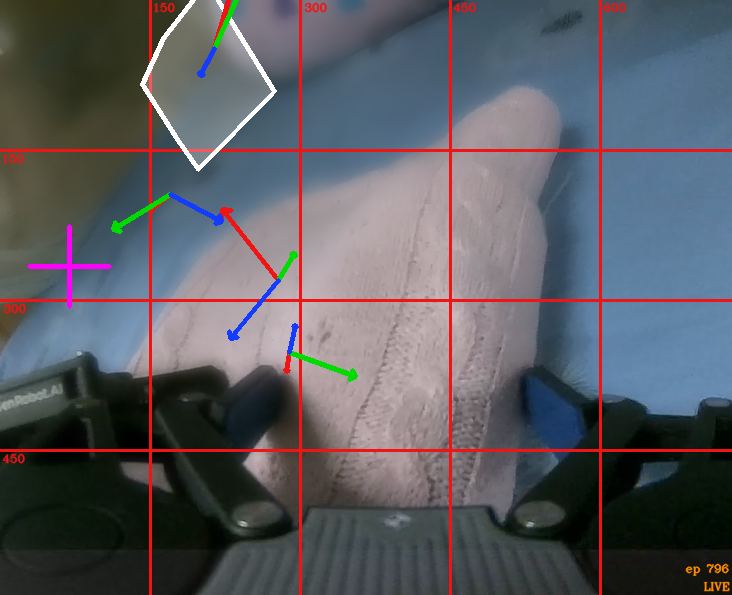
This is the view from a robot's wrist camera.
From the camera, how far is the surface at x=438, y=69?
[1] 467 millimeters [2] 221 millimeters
1

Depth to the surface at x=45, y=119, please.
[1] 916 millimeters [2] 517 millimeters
1

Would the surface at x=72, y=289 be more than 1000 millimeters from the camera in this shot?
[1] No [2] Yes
1

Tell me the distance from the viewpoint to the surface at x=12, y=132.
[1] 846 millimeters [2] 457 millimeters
1

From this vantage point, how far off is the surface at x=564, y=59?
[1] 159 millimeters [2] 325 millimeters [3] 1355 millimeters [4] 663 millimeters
2

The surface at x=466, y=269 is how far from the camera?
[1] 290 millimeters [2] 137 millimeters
2

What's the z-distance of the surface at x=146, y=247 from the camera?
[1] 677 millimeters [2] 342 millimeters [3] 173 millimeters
1

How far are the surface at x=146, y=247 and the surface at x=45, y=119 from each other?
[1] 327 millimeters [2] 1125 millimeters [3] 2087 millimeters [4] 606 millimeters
4

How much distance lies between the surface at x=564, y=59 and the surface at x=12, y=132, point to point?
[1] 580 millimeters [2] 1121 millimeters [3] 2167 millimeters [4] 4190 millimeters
2

